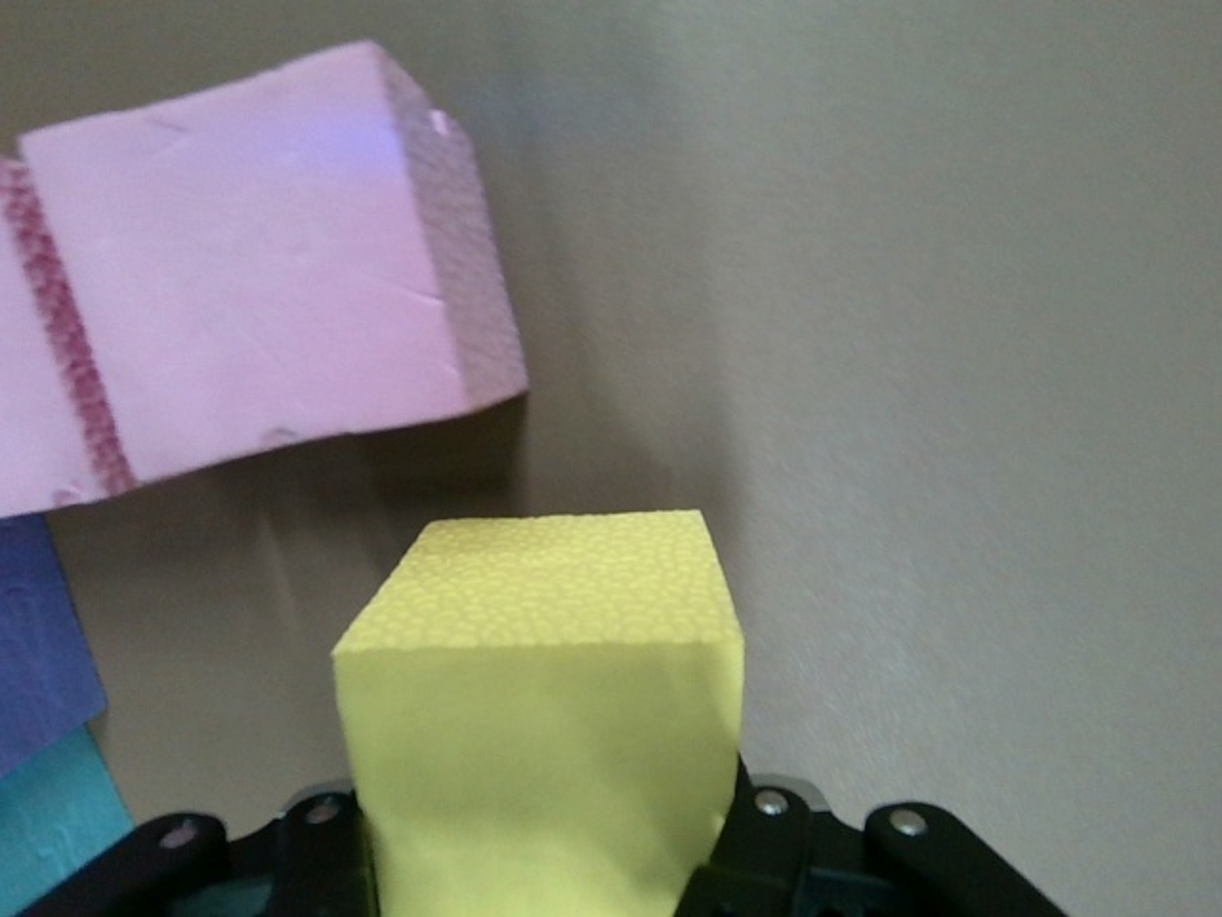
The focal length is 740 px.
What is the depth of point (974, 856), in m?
0.10
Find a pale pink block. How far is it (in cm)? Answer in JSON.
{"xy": [277, 253], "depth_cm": 11.7}
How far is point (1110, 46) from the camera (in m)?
0.16
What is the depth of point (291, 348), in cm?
11.9
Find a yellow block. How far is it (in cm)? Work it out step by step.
Position in the image: (541, 673)
Opposite edges: (340, 714), (739, 714)
Size in the image = 739 − 340 = 399 px
Actual size ≈ 5.7 cm
Depth = focal length × actual size ÷ size in the image = 740 × 5.7 ÷ 399 = 10.6 cm
